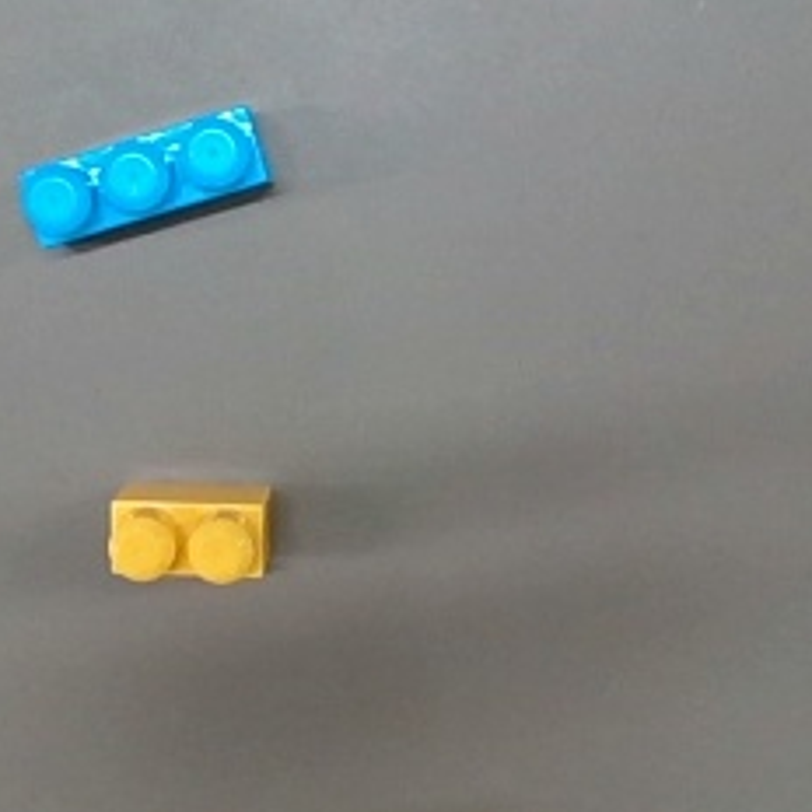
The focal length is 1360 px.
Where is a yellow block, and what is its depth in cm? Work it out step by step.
Position in the image: (201, 533)
Endpoints: (114, 529), (267, 535)
Apparent size = sqrt((267 - 114)**2 + (535 - 529)**2) = 153 px
True size ~ 6.1 cm
Distance from the camera = focal length * true size / apparent size = 1360 * 6.1 / 153 = 54.2 cm
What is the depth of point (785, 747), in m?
0.594
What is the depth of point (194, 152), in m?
0.523
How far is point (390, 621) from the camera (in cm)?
59.1
